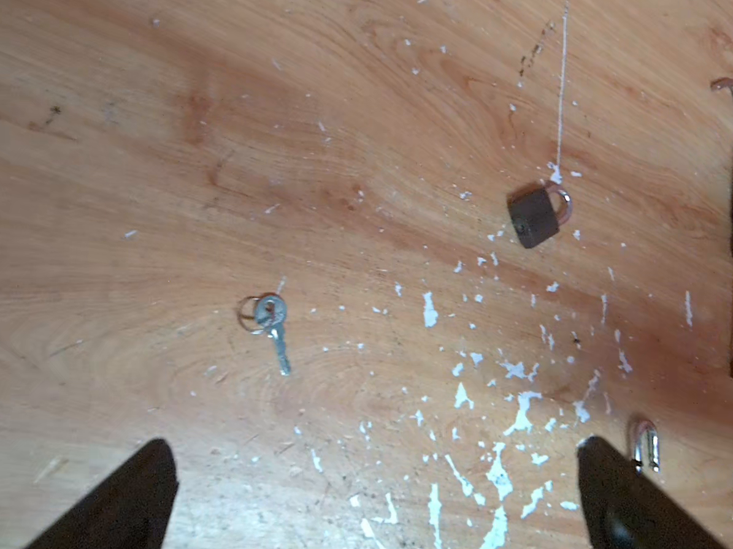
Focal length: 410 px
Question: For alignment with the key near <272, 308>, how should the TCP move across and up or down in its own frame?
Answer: left 5.1 cm / down 4.6 cm

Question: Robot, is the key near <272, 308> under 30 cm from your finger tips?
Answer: yes

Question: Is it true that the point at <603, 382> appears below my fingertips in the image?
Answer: no

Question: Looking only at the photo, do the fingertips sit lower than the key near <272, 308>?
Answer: yes

